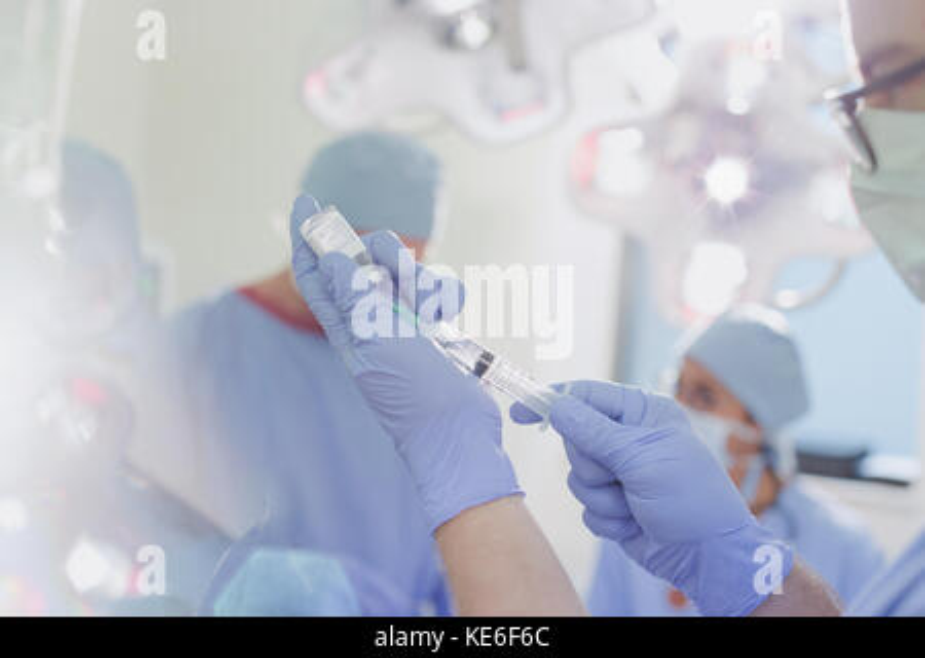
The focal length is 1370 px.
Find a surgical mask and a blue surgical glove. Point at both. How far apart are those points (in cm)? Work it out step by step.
Surgical mask: pixel (720, 439), depth: about 172.4 cm
Blue surgical glove: pixel (410, 373), depth: about 98.7 cm
Offset in the image plane: about 37.7 cm
Depth offset = 172.4 - 98.7 = 73.7 cm
Distance = sqrt(offset in the image plane^2 + depth offset^2) = sqrt(37.7^2 + 73.7^2) = 82.8 cm
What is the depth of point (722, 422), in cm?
172.8
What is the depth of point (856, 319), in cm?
231.2
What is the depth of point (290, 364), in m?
1.581
